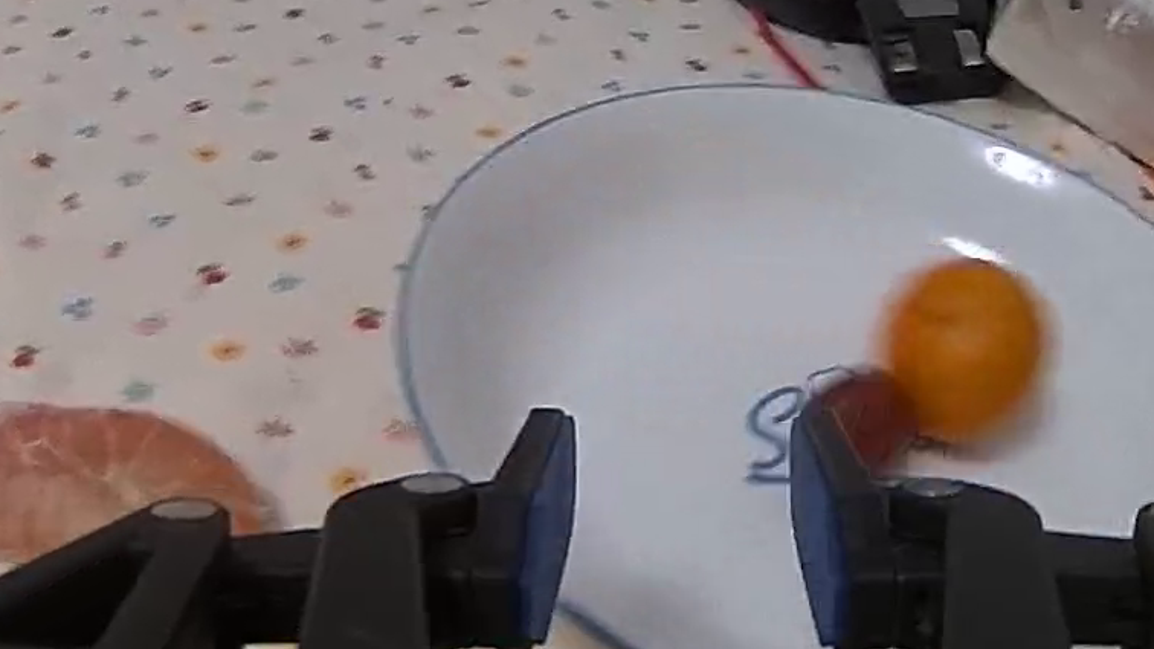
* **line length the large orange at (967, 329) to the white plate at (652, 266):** 85 millimetres
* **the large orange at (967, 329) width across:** 37 millimetres
